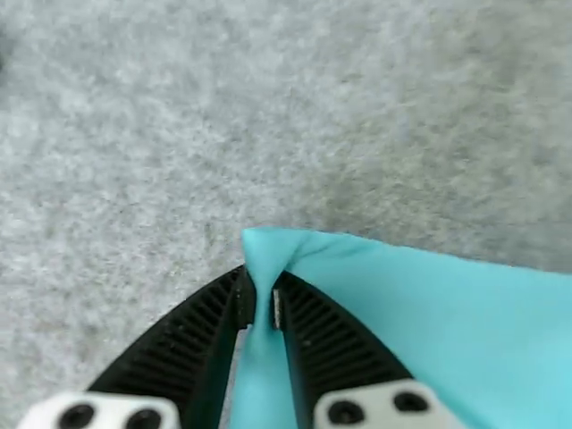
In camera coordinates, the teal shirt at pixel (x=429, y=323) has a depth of 14.8 cm.
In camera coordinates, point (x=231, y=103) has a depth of 14.4 cm.
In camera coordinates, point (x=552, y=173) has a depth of 15.6 cm.
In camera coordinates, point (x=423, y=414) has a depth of 7.3 cm.
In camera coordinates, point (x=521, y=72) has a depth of 14.6 cm.
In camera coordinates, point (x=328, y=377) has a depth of 8.5 cm.
